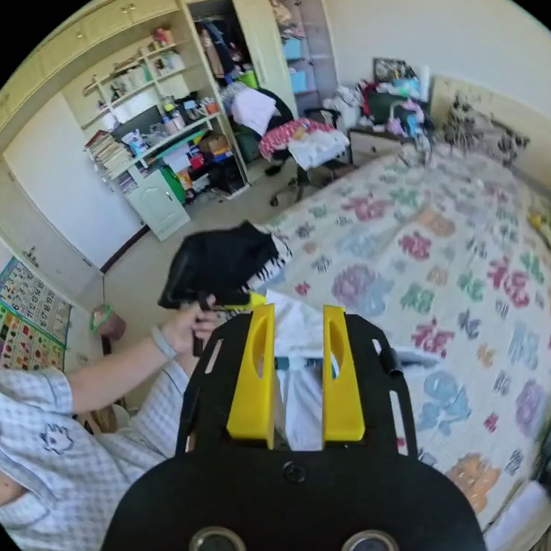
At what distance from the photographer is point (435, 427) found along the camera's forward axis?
300 mm

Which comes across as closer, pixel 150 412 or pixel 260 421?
pixel 260 421

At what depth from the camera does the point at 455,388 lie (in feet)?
1.107

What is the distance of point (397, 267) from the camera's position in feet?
2.014

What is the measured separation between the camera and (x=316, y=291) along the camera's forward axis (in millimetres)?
639

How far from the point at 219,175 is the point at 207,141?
0.408 metres

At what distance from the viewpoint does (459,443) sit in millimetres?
252

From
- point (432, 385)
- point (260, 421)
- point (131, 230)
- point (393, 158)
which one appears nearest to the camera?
point (260, 421)

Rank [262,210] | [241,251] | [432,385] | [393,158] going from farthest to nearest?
1. [262,210]
2. [393,158]
3. [241,251]
4. [432,385]

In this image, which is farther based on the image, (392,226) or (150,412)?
(392,226)

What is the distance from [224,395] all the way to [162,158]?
2533 millimetres

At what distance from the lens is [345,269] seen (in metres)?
0.664

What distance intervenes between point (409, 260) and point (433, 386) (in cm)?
41.4

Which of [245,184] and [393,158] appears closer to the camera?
[393,158]

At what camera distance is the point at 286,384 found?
482 millimetres

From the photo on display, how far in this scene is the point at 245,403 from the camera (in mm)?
62

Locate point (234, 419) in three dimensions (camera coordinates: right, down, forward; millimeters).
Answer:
(-14, 45, 57)

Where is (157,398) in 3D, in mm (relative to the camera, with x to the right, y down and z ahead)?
(-288, 272, 396)

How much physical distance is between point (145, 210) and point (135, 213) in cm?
52.7

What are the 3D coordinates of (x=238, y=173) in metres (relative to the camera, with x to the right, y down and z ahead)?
(-0.424, -1.137, 2.218)

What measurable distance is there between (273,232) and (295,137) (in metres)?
0.982

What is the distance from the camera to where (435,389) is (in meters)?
0.357

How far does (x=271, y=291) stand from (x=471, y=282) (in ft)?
2.200
